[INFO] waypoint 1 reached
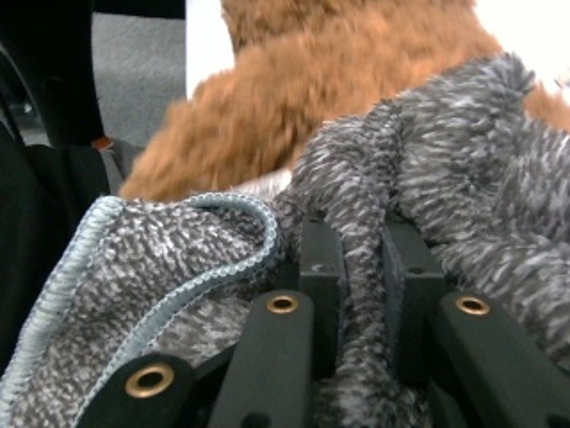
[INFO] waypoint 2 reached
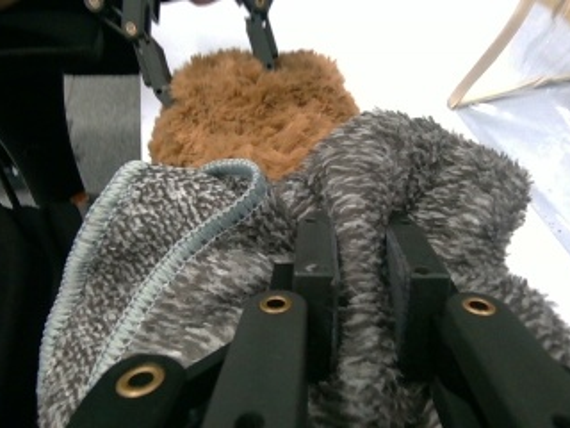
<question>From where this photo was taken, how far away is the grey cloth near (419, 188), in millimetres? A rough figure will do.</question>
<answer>127</answer>
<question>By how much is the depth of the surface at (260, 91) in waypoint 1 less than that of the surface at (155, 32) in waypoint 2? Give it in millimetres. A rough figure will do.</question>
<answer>317</answer>
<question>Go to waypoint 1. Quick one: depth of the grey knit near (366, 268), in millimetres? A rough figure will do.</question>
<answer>88</answer>
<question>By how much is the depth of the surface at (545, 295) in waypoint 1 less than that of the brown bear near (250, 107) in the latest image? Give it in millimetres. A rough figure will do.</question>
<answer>156</answer>
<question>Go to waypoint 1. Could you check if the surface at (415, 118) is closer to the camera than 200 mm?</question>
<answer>yes</answer>
